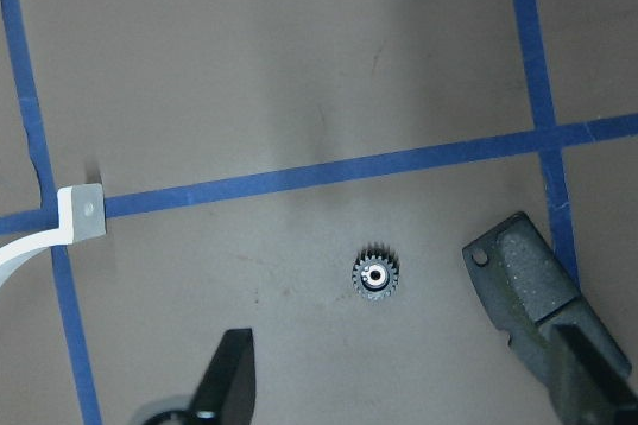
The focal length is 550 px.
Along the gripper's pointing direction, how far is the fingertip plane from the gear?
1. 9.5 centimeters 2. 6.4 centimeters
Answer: 1.
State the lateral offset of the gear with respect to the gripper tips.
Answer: 0.4 centimeters to the left.
